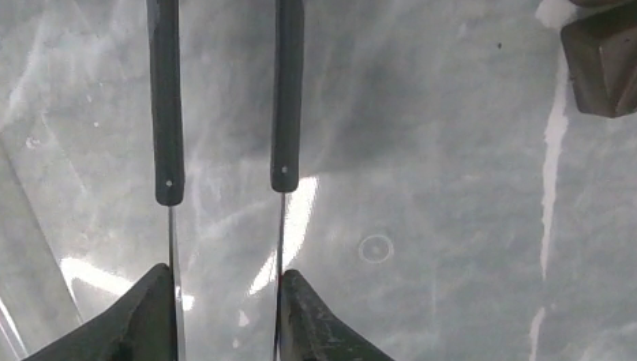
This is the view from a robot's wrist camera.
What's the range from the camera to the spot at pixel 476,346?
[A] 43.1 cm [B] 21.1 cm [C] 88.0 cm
[B]
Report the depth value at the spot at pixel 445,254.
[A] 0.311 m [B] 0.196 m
[B]
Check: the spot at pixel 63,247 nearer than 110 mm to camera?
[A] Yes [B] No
[B]
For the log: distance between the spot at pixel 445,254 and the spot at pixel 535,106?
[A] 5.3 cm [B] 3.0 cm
[A]
